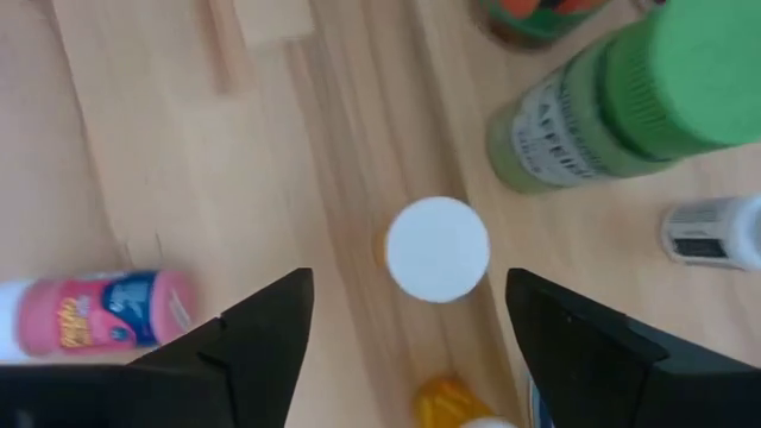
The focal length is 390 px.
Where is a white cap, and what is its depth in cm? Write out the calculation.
Location: (439, 249)
Edges: (437, 196), (437, 302)
Size in the image = 302 - 196 = 106 px
Physical size ~ 4.4 cm
Depth = focal length * physical size / size in the image = 390 * 4.4 / 106 = 16.2 cm
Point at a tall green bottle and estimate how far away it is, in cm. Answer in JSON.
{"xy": [629, 113], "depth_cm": 10.6}
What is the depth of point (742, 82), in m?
0.10
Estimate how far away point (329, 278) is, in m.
0.22
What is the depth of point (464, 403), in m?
0.20
